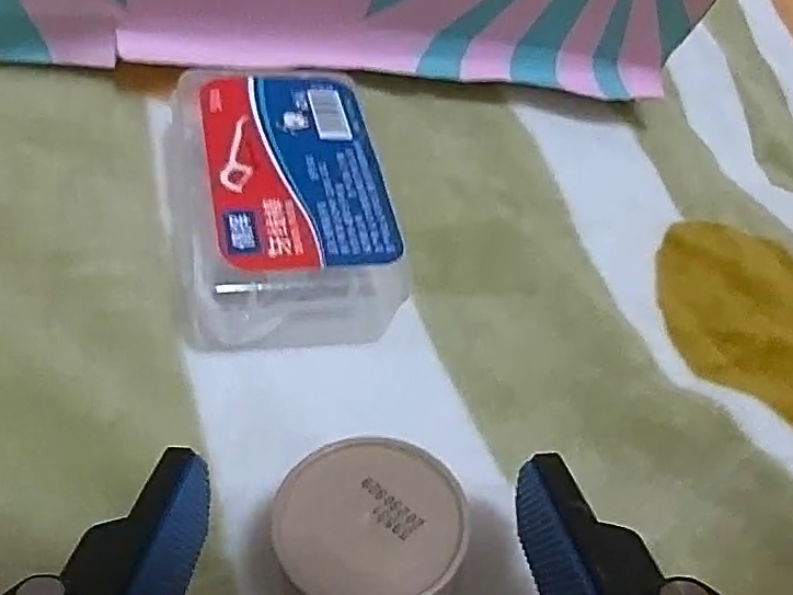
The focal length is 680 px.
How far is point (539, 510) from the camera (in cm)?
10.4
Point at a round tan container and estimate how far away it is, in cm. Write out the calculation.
Position in the image: (369, 539)
Opposite edges: (273, 495), (459, 571)
Apparent size = sqrt((459 - 273)**2 + (571 - 495)**2) = 201 px
Actual size ~ 3.4 cm
Depth = focal length * actual size / apparent size = 680 * 3.4 / 201 = 11.5 cm
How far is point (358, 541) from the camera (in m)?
0.107
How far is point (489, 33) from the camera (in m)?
0.230
